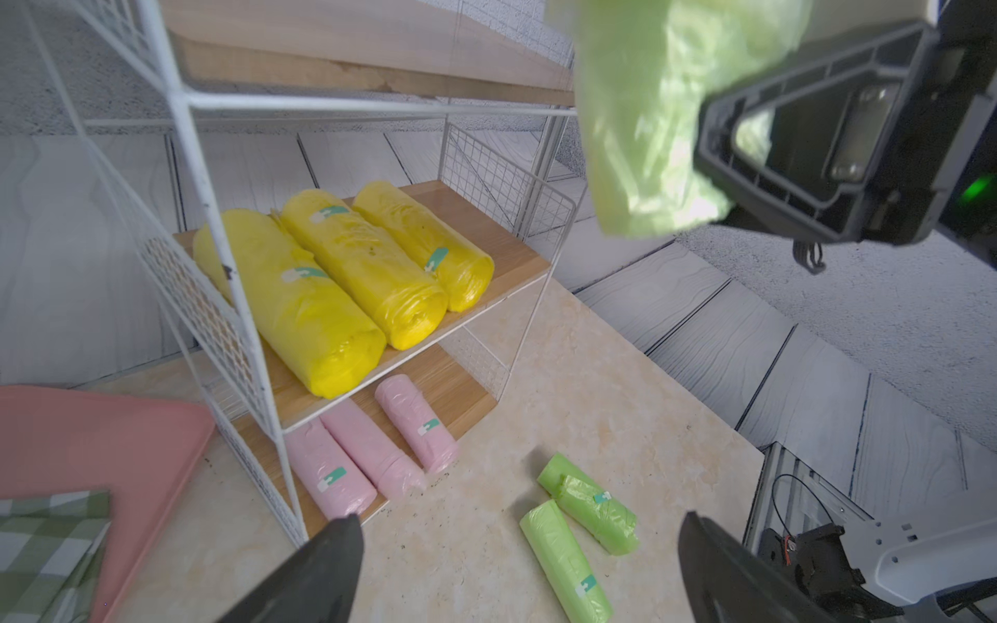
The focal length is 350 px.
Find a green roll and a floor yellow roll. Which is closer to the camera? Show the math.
Green roll: pixel (579, 593), depth ≈ 37.4 cm
Floor yellow roll: pixel (400, 295), depth ≈ 23.3 cm
Comparison: 23.3 < 37.4
Closer: floor yellow roll
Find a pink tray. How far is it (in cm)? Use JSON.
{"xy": [147, 448], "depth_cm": 37.3}
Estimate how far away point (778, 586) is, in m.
0.067
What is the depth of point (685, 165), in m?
0.102
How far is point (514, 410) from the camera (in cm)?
55.8
